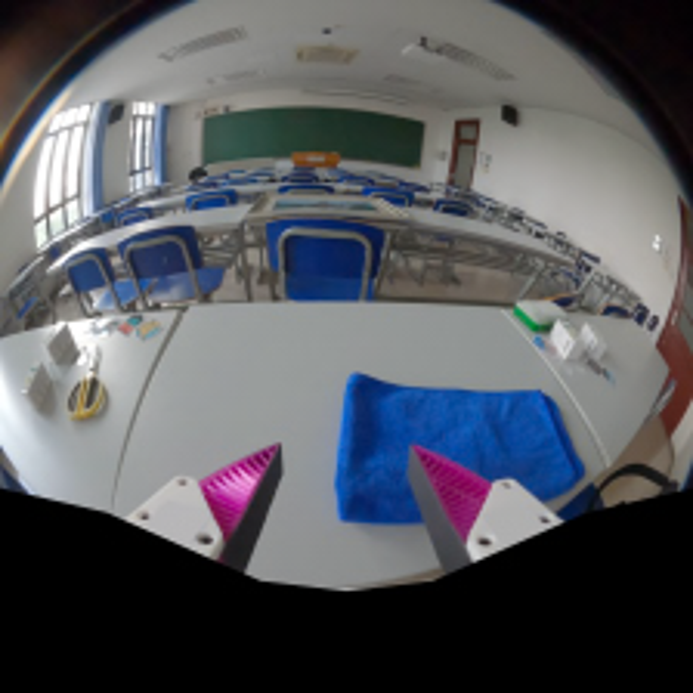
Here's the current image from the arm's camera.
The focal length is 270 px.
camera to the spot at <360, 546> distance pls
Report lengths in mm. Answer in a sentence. The distance between the lens and the spot at <360, 546> is 172 millimeters.
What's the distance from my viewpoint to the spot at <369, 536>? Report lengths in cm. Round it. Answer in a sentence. From the lens, the spot at <369, 536> is about 18 centimeters away.
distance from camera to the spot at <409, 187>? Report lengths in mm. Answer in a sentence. The spot at <409, 187> lies at roughly 2431 millimeters from the camera.
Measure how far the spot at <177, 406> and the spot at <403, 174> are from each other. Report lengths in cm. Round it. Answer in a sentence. A straight line from the spot at <177, 406> to the spot at <403, 174> would be 717 centimeters long.
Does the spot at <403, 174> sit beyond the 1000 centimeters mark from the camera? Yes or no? No.
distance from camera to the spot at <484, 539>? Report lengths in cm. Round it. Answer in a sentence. Along the camera's viewing axis, the spot at <484, 539> is 6 centimeters out.
